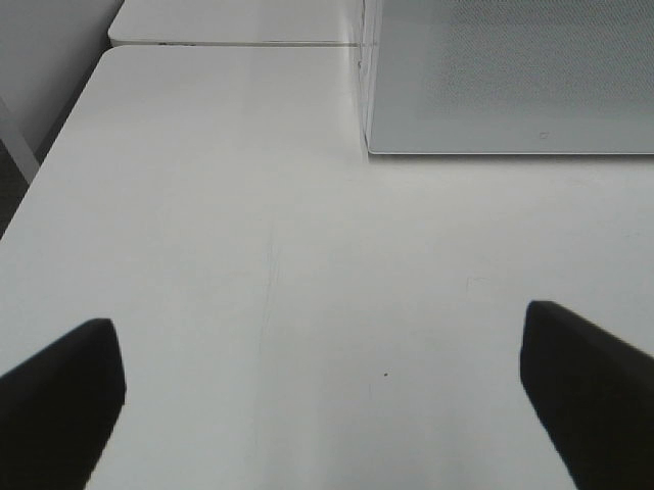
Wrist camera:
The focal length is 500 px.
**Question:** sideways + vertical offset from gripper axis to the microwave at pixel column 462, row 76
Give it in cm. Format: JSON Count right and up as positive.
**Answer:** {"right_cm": 12.5, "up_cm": 3.5}

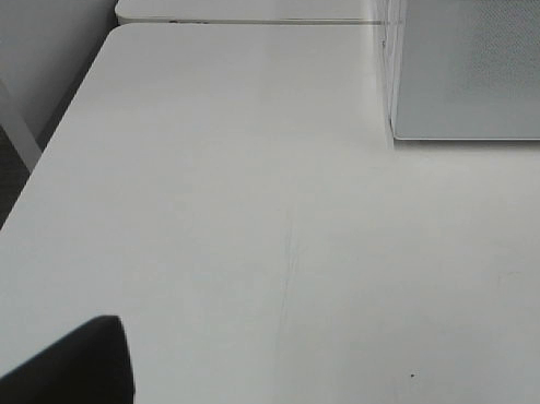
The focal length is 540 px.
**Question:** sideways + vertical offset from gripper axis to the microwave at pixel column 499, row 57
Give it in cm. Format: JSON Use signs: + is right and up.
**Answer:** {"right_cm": 13.2, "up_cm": 3.4}

